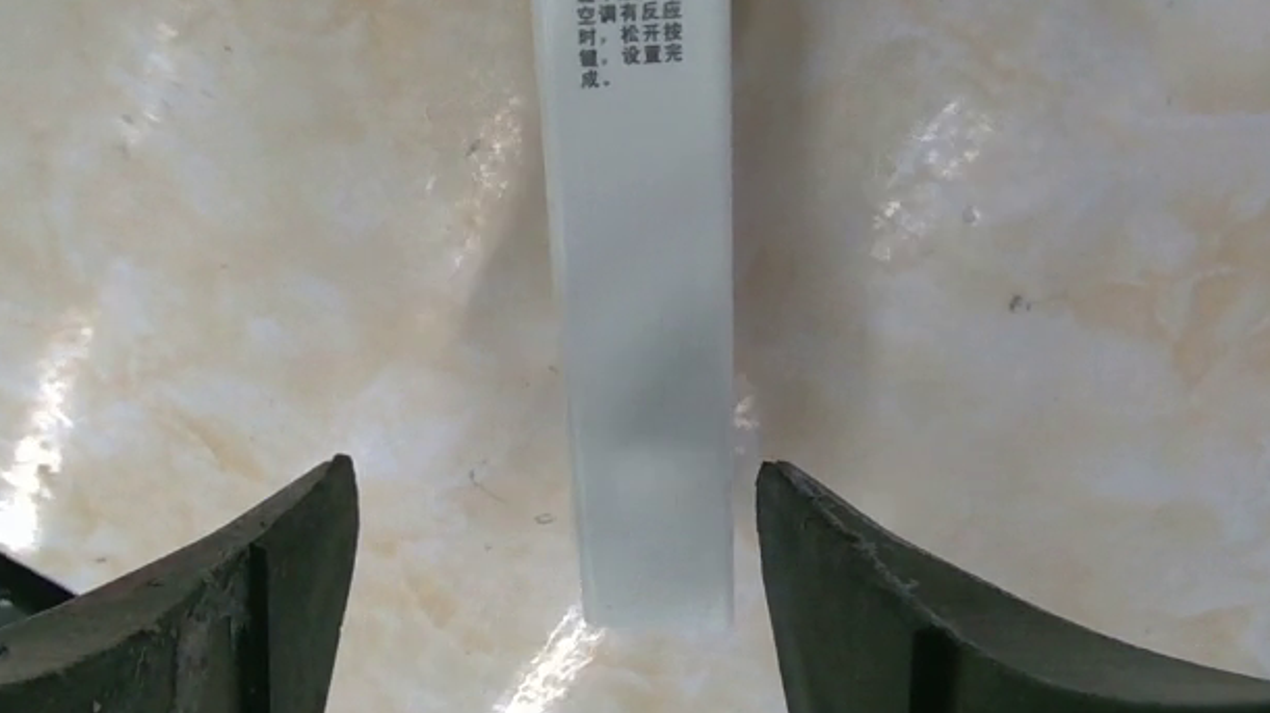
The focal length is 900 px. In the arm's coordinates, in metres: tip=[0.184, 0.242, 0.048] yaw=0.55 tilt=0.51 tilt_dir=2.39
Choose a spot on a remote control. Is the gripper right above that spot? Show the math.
Remote control: pixel (635, 265)
Where the gripper would land: (566, 448)
Offset right in the picture ≈ 0.011 m
Offset up in the picture ≈ 0.034 m
Picture right, in the arm's axes = (cos(yaw), sin(yaw)) = (cos(0.55), sin(0.55)) = (0.853, 0.523)
Picture up, in the arm's axes = (-sin(yaw), cos(yaw)) = (-0.523, 0.853)
Move = offset right * picture right + offset up * picture up = 0.011 * (0.853, 0.523) + 0.034 * (-0.523, 0.853) = (-0.008, 0.035) m
Target = tip + move = (0.184, 0.242) + (-0.008, 0.035) = (0.176, 0.277) m
Distance to move = sqrt((-0.008)^2 + 0.035^2) = 0.036 m
Lined up (within 0.02 m)? 0.036 >= 0.02, so no
